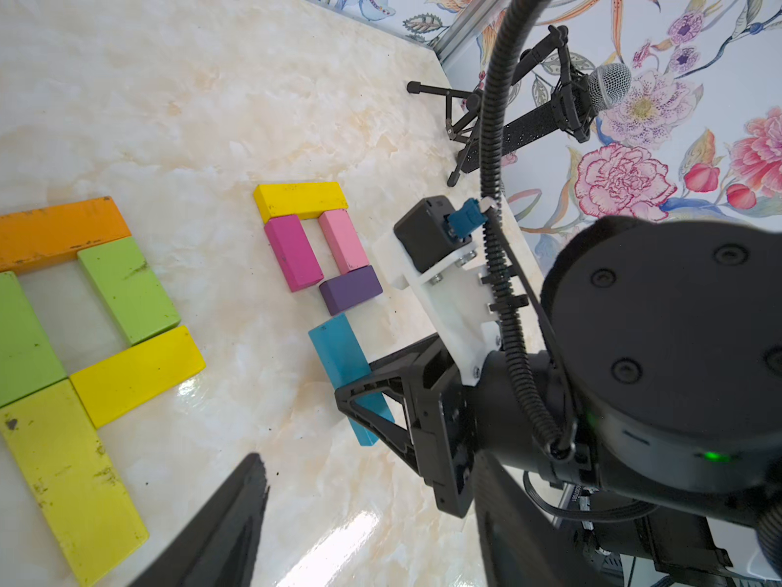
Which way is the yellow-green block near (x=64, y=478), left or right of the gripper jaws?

From what I can see, left.

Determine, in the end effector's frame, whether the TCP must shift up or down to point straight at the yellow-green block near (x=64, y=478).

Shift down.

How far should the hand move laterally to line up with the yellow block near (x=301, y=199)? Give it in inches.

Probably 2.5 inches left.

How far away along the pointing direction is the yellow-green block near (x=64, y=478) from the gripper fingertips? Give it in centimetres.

3.9 centimetres from the fingertips.

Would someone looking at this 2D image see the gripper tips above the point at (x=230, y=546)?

Yes.

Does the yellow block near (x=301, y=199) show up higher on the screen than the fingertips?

Yes.

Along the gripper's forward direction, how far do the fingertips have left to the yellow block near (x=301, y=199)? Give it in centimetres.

24.2 centimetres.

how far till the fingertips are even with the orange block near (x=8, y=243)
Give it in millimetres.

Approximately 101 millimetres.

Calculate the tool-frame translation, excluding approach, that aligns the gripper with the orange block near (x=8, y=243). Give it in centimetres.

The gripper should go 19.1 centimetres left and 2.9 centimetres up.

